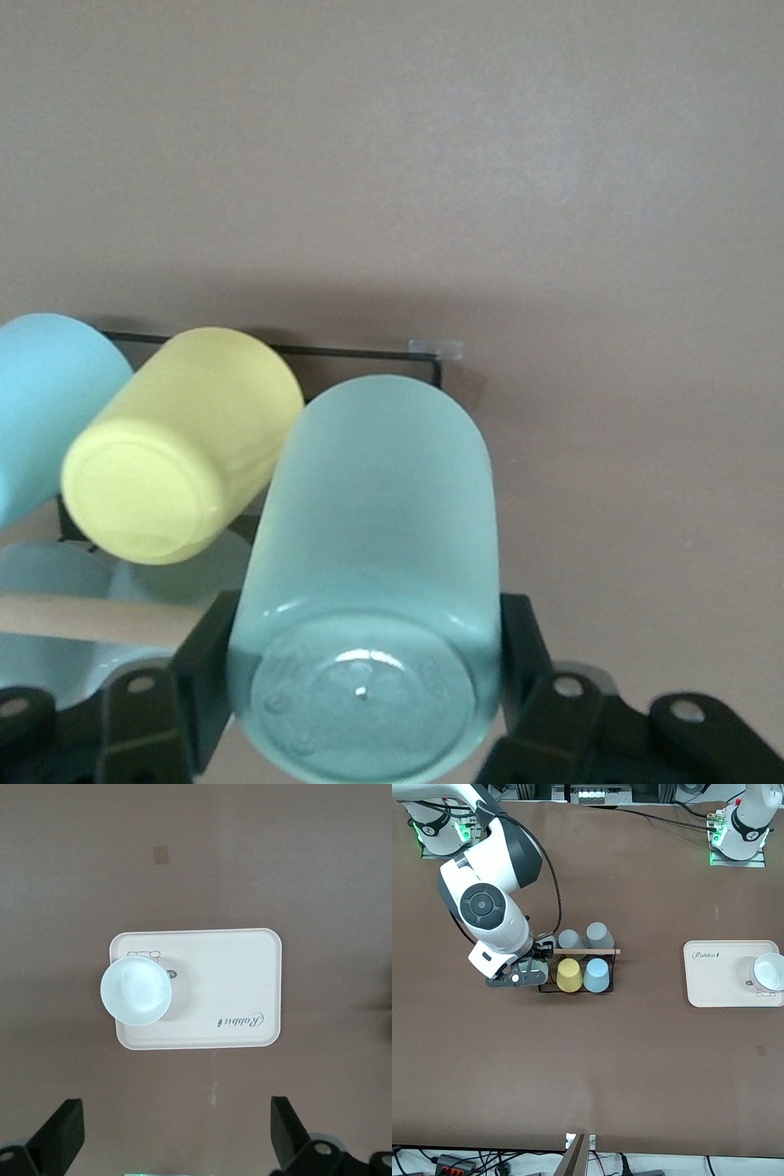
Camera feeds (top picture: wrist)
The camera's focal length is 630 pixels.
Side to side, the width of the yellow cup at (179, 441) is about 2.4in.
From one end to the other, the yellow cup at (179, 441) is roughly 4.0in.
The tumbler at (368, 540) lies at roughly 5.1in from the camera.
